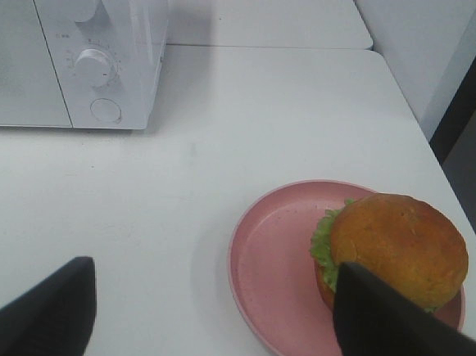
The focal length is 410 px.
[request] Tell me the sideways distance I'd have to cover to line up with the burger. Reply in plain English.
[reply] Roughly 12.9 centimeters to the right for the burger.
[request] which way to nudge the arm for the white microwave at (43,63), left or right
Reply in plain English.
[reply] Hmm, left.
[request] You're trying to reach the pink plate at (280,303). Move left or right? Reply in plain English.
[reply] Right, judging by the image.
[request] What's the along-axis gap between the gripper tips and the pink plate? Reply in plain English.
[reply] Estimated 20.9 centimeters.
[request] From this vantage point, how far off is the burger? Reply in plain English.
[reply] Close to 31.3 centimeters.
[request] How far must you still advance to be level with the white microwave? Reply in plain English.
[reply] Close to 36.6 centimeters.
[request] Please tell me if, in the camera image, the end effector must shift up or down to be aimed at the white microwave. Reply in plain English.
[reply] Up, in its own frame.
